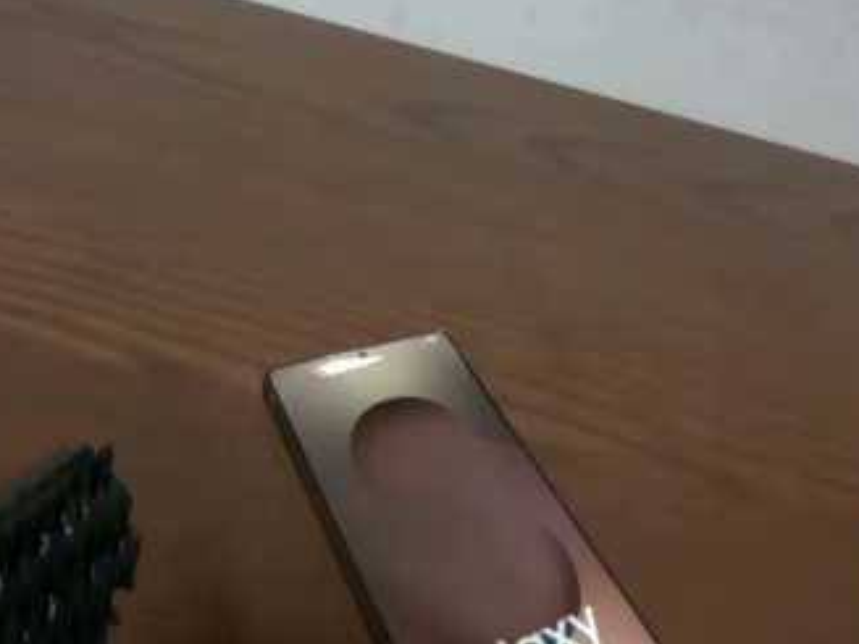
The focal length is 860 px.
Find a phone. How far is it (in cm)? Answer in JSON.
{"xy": [471, 563], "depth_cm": 26.6}
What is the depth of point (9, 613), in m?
0.076
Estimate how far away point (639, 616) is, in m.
0.268
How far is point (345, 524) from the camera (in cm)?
26.8
